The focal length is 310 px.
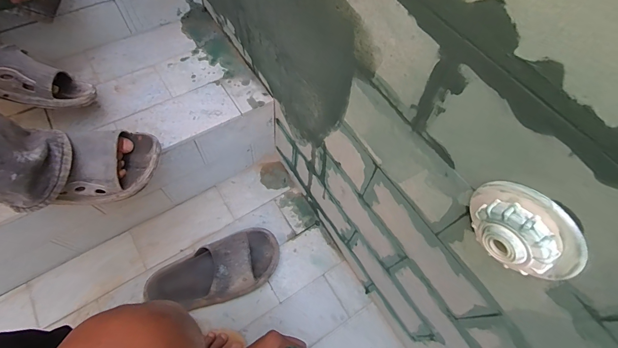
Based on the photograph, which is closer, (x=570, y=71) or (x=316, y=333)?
(x=570, y=71)

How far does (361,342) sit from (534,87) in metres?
0.601

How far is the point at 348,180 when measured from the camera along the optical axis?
492mm

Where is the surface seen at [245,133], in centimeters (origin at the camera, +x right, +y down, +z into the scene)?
(-13.1, -8.4, 64.5)

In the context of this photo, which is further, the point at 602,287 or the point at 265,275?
the point at 265,275

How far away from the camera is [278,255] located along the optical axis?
0.663m

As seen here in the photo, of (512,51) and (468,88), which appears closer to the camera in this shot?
(512,51)

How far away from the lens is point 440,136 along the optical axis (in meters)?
0.268

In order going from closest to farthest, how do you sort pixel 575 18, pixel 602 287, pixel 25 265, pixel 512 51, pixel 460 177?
pixel 575 18, pixel 512 51, pixel 602 287, pixel 460 177, pixel 25 265

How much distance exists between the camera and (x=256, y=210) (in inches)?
29.24

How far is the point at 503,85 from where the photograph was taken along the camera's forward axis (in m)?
0.198

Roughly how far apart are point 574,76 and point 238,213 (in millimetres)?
669

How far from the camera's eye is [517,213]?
0.730ft

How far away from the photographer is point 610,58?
14.8 cm

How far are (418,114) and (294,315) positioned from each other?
523 mm

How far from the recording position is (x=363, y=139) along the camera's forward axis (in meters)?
0.387

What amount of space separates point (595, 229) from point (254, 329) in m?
0.589

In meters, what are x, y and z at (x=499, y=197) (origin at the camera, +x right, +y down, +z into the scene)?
(0.146, 0.018, 0.241)

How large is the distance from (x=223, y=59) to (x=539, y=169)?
0.609m

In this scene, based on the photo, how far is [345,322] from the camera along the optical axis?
651 mm

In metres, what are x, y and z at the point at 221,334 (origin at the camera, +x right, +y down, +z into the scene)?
(-0.171, 0.311, 0.610)

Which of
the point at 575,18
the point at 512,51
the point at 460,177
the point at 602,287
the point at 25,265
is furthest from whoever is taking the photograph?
the point at 25,265

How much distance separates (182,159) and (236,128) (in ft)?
0.386
